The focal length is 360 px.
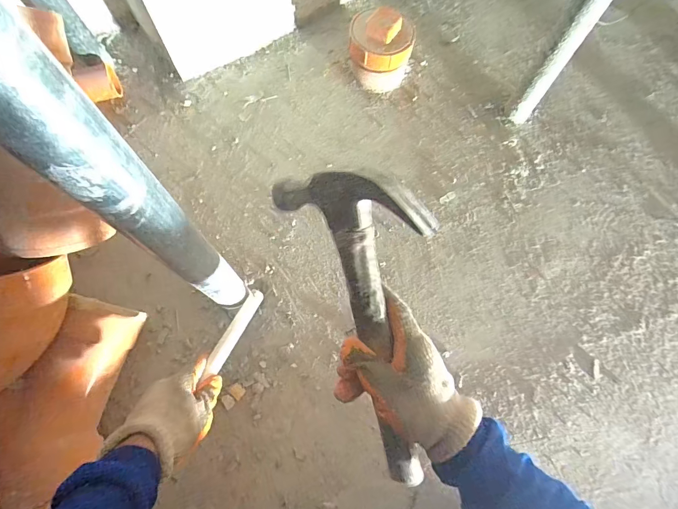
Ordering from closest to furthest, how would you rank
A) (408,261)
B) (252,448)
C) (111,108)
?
(252,448)
(408,261)
(111,108)

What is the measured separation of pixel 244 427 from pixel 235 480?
69mm

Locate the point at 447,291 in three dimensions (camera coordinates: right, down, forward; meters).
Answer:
(0.185, 0.063, 0.615)

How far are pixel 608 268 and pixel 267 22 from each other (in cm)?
79.6

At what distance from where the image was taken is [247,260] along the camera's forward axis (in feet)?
2.025

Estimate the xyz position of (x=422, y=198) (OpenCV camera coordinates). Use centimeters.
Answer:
(15.2, -10.3, 66.1)

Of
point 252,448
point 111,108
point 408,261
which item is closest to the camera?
point 252,448

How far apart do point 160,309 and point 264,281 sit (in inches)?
6.74

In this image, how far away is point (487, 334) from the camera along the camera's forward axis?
0.596m

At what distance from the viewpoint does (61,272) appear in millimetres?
419

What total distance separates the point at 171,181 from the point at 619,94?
91.4 centimetres

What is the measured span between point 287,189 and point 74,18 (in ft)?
2.035

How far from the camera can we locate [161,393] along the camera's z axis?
0.385 metres

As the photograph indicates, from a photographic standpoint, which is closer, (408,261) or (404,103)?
(408,261)

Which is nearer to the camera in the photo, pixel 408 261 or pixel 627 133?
pixel 408 261

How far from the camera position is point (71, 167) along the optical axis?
7.49 inches

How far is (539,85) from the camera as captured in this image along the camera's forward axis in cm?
62.2

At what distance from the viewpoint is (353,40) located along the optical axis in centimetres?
65.5

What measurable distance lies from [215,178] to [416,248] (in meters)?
0.387

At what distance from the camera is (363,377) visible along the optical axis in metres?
0.309

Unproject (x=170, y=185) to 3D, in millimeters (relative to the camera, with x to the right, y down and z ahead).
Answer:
(-302, -124, 648)

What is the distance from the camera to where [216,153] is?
68.0 centimetres

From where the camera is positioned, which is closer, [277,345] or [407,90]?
[277,345]
